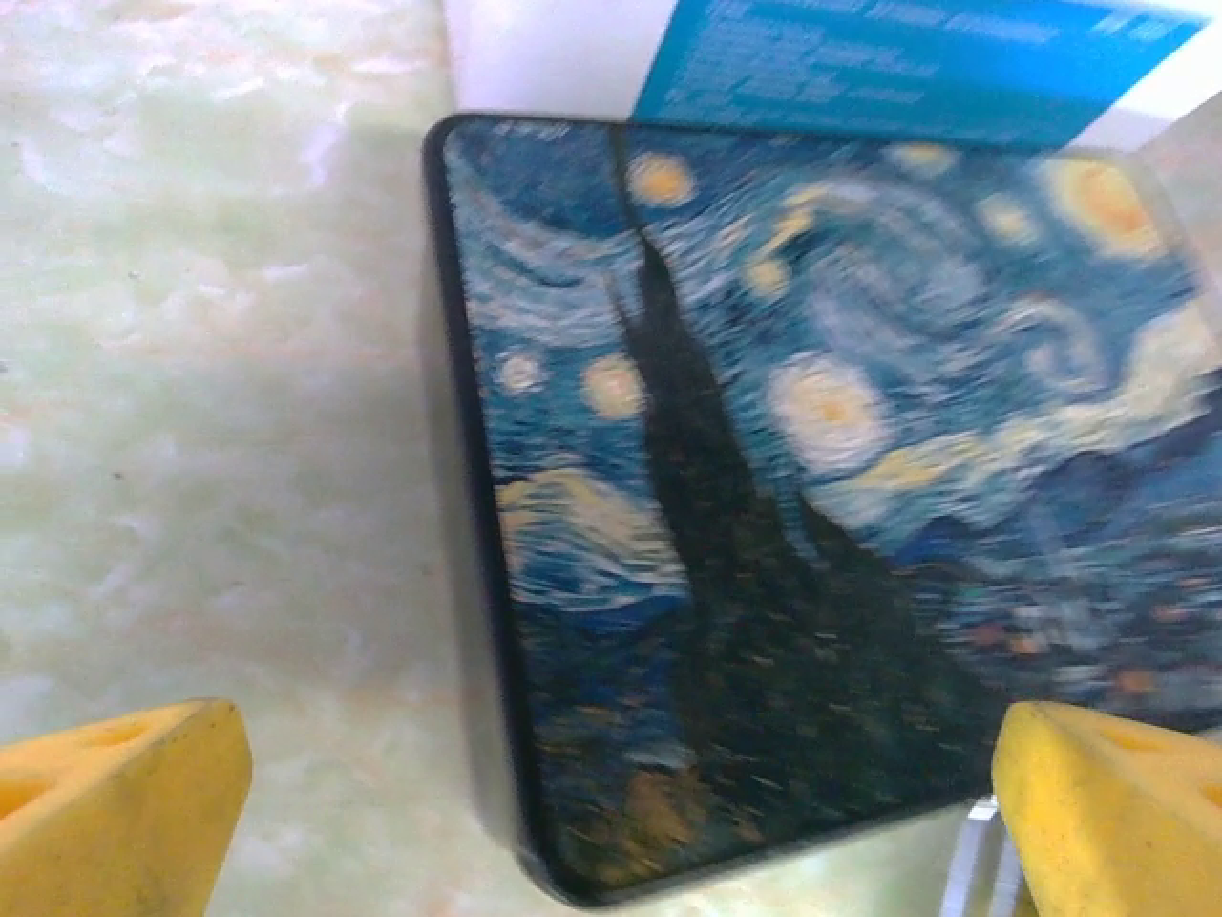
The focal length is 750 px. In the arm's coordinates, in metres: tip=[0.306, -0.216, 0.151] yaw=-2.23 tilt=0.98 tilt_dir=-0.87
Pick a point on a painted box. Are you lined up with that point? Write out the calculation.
Painted box: at (821, 478)
Spot straight below the gripper: (541, 727)
Error right in the image ≈ 0.062 m
Error up in the image ≈ 0.057 m
Image right, in the arm's axes = (cos(yaw), sin(yaw)) = (cos(-2.23), sin(-2.23)) = (-0.612, -0.790)
Image up, in the arm's axes = (-sin(yaw), cos(yaw)) = (0.790, -0.612)
Move = error right * image right + error up * image up = 0.062 * (-0.612, -0.790) + 0.057 * (0.790, -0.612) = (0.007, -0.084) m
Goal = tip + move = (0.306, -0.216) + (0.007, -0.084) = (0.313, -0.300) m
Distance to move = sqrt(0.007^2 + (-0.084)^2) = 0.084 m
Lined up (within 0.02 m)? 0.084 >= 0.02, so no
